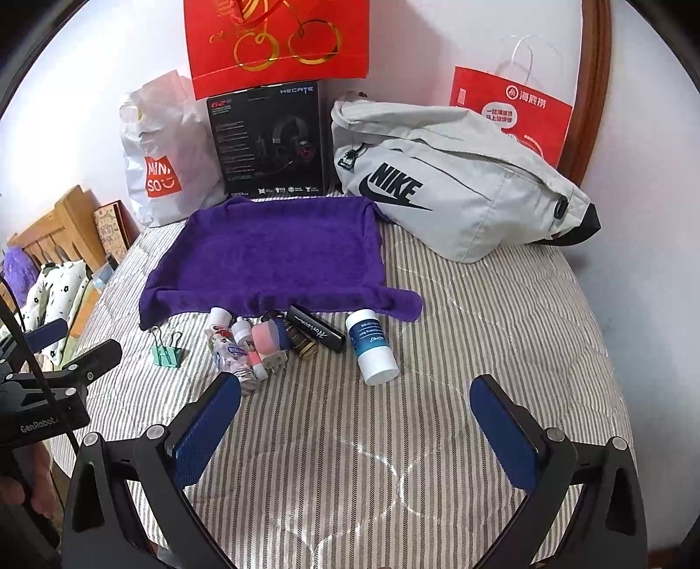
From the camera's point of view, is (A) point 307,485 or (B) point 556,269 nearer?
(A) point 307,485

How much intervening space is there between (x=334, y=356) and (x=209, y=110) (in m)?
0.476

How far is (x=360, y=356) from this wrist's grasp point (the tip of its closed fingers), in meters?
0.136

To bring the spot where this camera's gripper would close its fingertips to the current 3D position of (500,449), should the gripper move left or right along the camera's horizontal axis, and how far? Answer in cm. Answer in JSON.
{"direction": "right", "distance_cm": 5.0}

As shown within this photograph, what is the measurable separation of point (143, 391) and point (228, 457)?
153 millimetres

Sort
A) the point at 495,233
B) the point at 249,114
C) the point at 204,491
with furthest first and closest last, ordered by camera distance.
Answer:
the point at 249,114 → the point at 495,233 → the point at 204,491

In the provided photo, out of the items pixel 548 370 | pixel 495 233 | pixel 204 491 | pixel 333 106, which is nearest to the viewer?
pixel 204 491

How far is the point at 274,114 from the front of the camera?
0.372 m

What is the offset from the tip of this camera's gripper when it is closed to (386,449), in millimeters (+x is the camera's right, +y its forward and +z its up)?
(28, 97, -107)

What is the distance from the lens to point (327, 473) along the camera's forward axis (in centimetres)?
21.1

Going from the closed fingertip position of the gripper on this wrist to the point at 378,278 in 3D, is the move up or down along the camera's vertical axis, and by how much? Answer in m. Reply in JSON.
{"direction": "up", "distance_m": 0.060}

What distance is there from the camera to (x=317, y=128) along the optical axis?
0.397m

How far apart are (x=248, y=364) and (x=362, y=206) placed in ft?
0.962

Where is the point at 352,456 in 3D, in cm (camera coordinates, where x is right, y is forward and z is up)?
(-0.3, 22.2, -14.9)

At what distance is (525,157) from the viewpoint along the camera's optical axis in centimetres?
25.3

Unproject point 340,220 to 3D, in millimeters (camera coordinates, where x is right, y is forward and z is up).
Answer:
(-26, 437, 129)

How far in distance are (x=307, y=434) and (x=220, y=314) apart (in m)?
0.175

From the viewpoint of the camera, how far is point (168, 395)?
250 mm

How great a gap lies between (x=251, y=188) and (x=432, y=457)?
21.55 inches

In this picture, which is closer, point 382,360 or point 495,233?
point 382,360

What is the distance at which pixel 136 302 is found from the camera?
1.121 feet

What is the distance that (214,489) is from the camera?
0.190 meters

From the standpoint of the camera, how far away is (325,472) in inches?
8.32

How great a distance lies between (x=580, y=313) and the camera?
12.77 inches

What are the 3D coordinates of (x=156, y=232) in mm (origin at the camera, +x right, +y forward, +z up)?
(-441, 463, 145)

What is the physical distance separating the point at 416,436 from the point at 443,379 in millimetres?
71
